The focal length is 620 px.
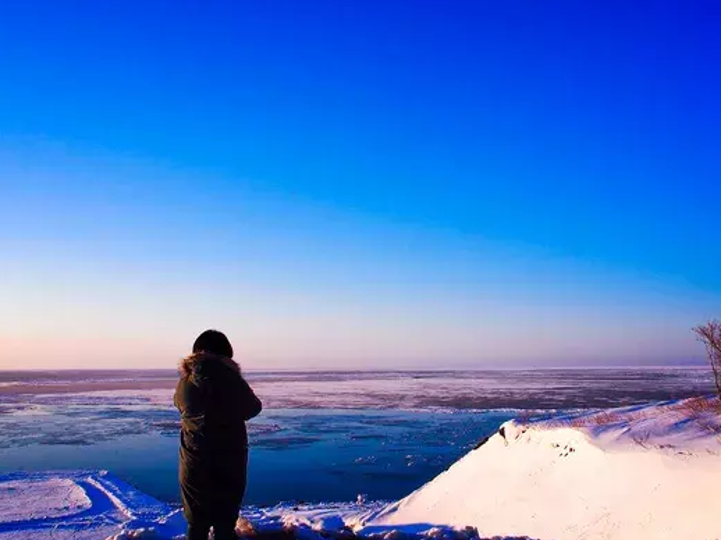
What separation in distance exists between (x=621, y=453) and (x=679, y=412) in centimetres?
278

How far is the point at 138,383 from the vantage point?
66.4m

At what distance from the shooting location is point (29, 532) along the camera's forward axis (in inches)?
418

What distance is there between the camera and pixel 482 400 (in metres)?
37.8

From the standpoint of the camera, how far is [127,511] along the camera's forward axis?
11962 millimetres

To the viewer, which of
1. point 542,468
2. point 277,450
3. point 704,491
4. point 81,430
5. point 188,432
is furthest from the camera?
point 81,430

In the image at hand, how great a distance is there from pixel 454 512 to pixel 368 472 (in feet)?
16.1

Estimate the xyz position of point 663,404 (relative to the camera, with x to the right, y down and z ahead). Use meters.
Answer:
(7.15, 3.18, 14.62)

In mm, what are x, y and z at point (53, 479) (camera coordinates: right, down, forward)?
(-7308, 4993, 14921)

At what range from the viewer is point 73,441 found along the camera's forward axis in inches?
836

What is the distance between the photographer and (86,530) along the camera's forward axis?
10.7 metres

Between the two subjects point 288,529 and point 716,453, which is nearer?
point 288,529

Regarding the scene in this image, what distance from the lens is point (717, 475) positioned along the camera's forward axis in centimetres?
897

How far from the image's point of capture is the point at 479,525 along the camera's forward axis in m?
11.3

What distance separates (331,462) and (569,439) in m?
7.78

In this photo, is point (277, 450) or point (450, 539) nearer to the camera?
point (450, 539)

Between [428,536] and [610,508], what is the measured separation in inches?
182

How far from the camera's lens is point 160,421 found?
26919mm

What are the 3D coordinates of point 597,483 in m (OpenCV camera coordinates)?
(4.04, 3.64, 10.59)

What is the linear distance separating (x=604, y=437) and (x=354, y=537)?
6830 mm

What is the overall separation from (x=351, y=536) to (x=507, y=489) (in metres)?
6.32

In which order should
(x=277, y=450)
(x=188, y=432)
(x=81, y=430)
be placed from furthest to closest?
(x=81, y=430) > (x=277, y=450) > (x=188, y=432)
